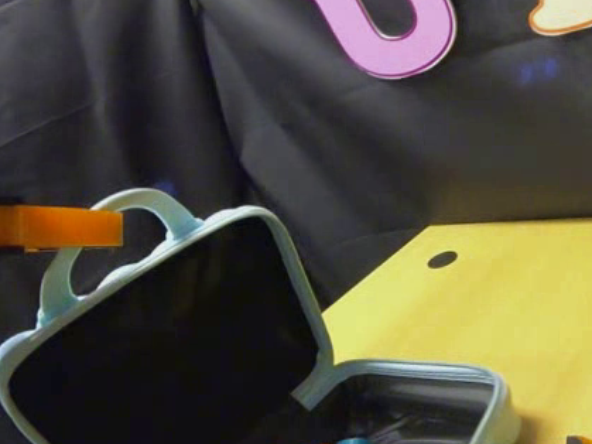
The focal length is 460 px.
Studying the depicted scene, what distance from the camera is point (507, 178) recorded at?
0.681 meters

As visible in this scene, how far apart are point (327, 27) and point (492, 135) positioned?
39.1 centimetres

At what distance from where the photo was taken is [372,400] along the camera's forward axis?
0.465 metres

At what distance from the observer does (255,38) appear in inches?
36.37

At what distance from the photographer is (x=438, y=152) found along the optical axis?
74.9cm

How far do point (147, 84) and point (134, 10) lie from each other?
230 mm

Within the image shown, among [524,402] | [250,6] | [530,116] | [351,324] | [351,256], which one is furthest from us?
[351,256]

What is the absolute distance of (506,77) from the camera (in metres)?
0.596

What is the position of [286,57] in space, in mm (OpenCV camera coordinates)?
(-41, -381, 890)

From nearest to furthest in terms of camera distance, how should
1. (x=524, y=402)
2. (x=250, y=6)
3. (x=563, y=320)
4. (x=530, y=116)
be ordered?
1. (x=524, y=402)
2. (x=563, y=320)
3. (x=530, y=116)
4. (x=250, y=6)

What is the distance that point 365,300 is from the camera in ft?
2.554

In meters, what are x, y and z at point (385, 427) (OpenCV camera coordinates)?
(0.082, 0.246, 0.428)

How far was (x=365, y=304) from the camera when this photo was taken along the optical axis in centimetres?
76.3

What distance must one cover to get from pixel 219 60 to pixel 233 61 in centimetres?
5.5

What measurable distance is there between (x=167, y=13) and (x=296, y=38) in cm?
40.0

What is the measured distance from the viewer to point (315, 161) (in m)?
0.975

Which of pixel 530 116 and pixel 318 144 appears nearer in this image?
pixel 530 116

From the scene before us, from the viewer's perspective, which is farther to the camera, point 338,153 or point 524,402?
point 338,153

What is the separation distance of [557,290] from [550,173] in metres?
0.226

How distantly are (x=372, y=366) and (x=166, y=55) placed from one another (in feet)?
3.053

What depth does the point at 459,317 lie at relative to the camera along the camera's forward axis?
23.07 inches

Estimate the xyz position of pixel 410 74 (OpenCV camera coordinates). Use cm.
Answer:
(17.5, -28.2, 70.5)
